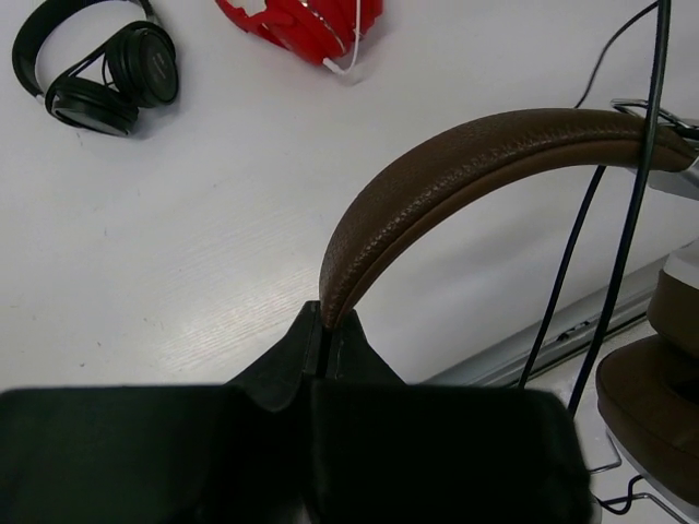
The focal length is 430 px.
The additional distance from the camera to the spot at pixel (666, 82), beyond the spot at pixel (629, 156), is 312 millimeters.
The depth of the spot at pixel (163, 312) is 417 millimeters.
The camera is separated from the spot at pixel (297, 156) by 427 millimeters.
